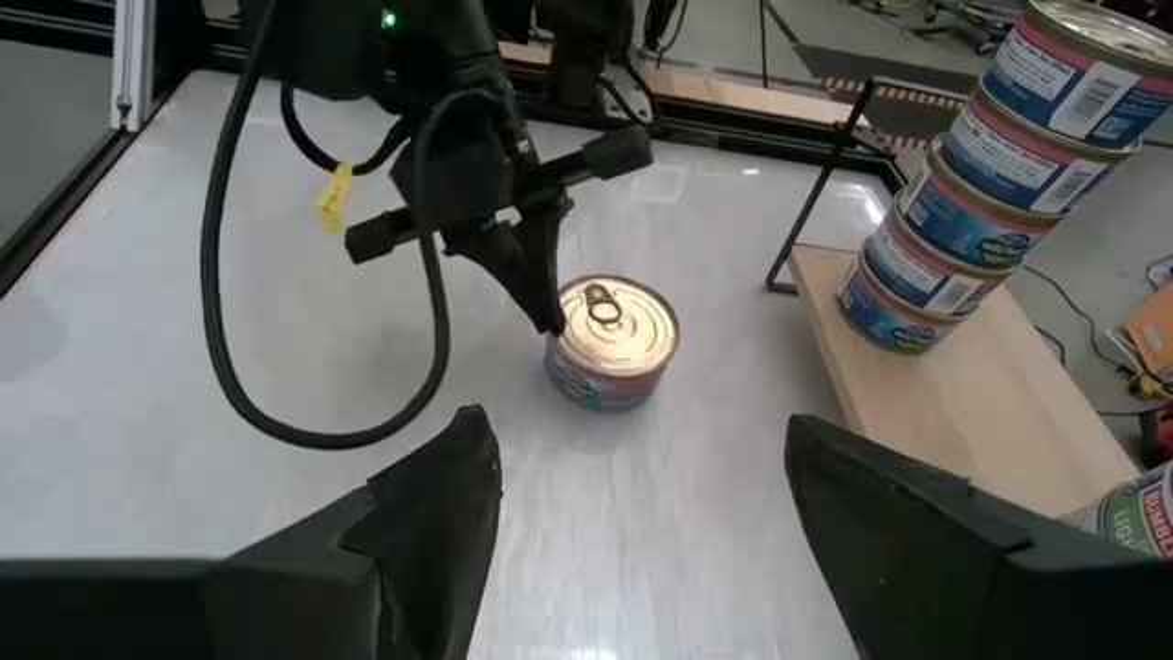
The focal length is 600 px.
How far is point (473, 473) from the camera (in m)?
0.084
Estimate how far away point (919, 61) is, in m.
3.714
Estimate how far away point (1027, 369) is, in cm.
44.0
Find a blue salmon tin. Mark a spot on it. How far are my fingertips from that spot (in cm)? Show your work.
Where the fingertips would meet: pixel (658, 434), depth ~ 10.9 cm
Blue salmon tin: pixel (975, 228), depth ~ 33.8 cm
Forward = object depth - fingertip depth = 33.8 - 10.9 = 22.9 cm
Right of the fingertips ~ 20.5 cm
Down from the fingertips ~ -7.9 cm
Distance = sqrt(forward**2 + right**2 + down**2) = sqrt(22.9**2 + 20.5**2 + (-7.9)**2) = 31.7 cm
